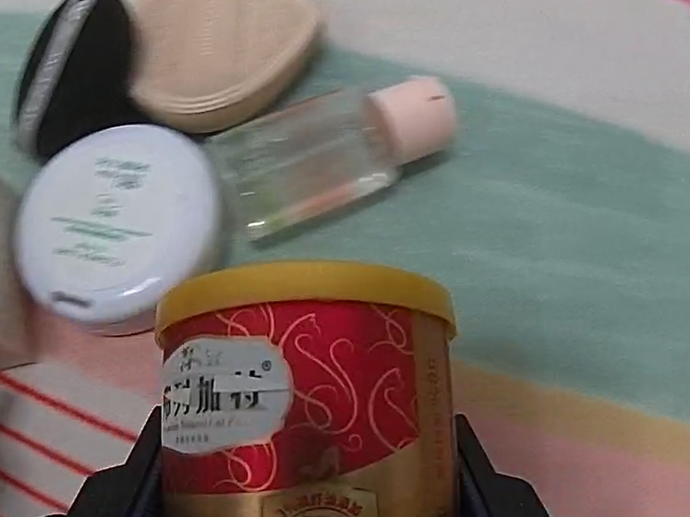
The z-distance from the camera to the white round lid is thirteen centimetres.
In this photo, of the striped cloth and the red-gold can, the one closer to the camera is the red-gold can.
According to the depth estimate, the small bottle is fourteen centimetres from the camera.
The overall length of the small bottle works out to six centimetres.
